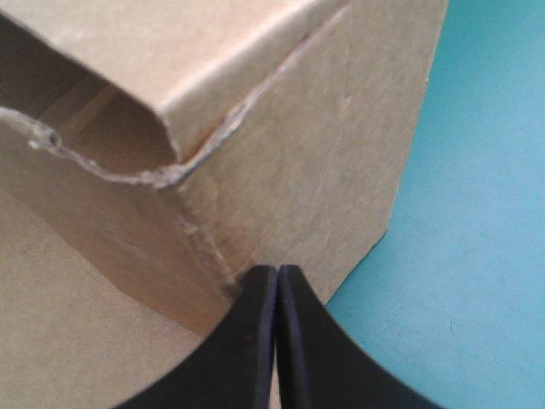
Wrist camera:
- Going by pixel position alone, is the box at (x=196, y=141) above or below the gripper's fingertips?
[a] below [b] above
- b
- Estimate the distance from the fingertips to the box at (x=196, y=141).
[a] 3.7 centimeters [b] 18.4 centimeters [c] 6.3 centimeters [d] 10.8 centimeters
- c
